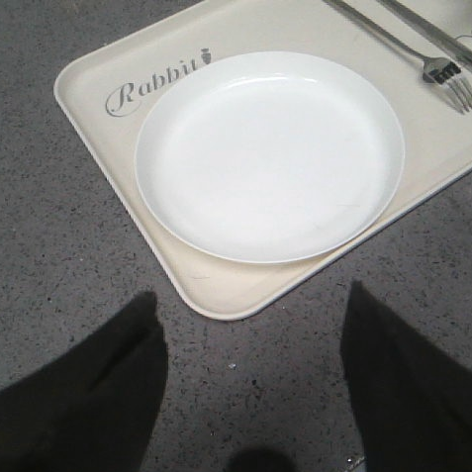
- To set a cup down right next to the fork at pixel (440,71), which side of the image should it go on, right or left?
= right
- Does a leftward nudge carry the fork at pixel (440,71) toward the centre or away from the centre of the image?
= toward the centre
